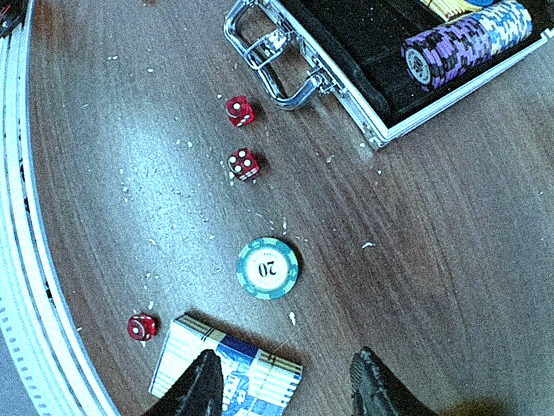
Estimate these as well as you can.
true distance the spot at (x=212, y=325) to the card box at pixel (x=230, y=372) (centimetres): 4
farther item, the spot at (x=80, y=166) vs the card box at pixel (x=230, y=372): spot at (x=80, y=166)
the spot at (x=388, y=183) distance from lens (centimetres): 19
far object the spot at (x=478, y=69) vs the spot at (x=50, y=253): spot at (x=50, y=253)
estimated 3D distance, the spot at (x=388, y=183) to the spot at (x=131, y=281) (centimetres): 20
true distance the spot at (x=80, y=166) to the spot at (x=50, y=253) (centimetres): 8
